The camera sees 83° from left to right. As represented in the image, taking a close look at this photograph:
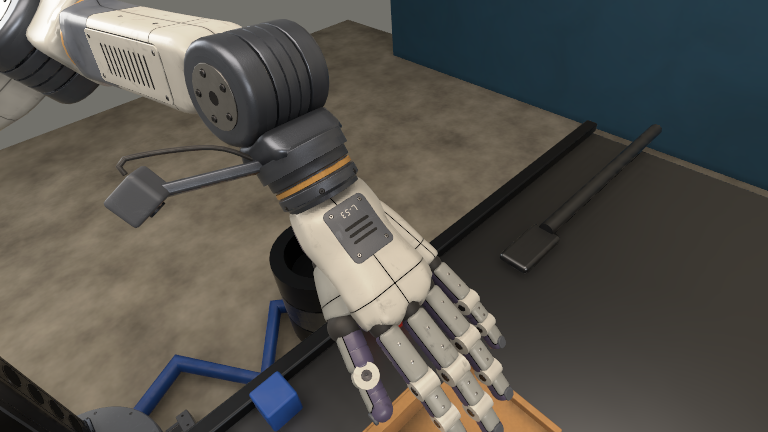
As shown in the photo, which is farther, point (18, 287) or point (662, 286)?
point (18, 287)

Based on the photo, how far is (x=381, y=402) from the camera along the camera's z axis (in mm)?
269

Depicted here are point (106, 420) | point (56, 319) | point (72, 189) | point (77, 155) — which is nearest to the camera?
point (106, 420)

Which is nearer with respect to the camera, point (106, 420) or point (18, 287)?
point (106, 420)

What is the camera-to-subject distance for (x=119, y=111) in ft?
10.647

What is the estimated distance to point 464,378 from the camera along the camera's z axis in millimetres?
279

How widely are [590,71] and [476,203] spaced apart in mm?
1080

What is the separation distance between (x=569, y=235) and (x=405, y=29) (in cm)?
296.6

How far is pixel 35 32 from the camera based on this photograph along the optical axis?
1.255 ft

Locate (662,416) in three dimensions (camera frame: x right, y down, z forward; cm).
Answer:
(38.1, 27.4, 59.6)

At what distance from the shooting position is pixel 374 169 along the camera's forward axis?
8.197 feet

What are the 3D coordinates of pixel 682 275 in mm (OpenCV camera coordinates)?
(525, 105, 766)

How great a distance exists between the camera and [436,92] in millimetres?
3128

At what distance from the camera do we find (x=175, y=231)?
2.224m

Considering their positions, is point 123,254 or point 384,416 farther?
point 123,254

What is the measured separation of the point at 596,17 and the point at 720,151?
0.938m

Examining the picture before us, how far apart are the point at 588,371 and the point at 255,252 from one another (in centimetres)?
169.7

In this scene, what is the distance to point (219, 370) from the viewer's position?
1.569 meters

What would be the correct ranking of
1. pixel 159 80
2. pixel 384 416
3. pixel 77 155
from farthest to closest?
pixel 77 155
pixel 159 80
pixel 384 416

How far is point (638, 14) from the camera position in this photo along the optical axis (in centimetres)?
217.5

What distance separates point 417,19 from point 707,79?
193.2 centimetres

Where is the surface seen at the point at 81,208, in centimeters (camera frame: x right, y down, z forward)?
(-167.9, -4.2, 241.6)

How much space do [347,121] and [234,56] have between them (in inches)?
107.37
